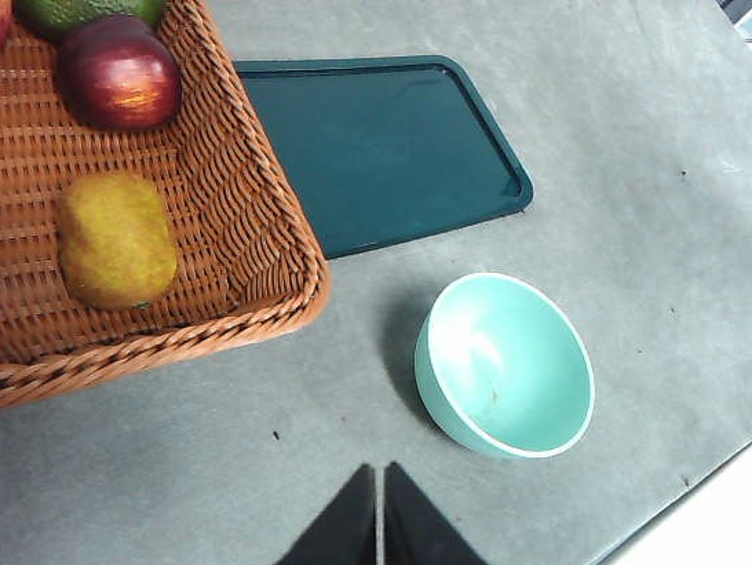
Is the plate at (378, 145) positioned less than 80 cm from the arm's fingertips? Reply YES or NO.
YES.

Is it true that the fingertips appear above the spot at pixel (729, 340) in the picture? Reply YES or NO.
NO.

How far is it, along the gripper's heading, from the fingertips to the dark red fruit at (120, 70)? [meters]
0.256 m.

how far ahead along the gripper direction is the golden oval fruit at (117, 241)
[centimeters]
I'd say 18.6 cm.

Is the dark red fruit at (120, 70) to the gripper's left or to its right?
Hmm, left.

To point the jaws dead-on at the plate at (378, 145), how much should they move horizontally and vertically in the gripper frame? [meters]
To center the plate at (378, 145) on the tool axis, the gripper moves 0.003 m to the left and 0.037 m up.

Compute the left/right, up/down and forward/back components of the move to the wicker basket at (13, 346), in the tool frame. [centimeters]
It's 17.8 cm to the left, 4.1 cm down and 17.5 cm forward.

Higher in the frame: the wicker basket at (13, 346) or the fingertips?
The wicker basket at (13, 346) is higher in the frame.

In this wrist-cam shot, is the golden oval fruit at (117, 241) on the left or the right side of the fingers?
Should be left.

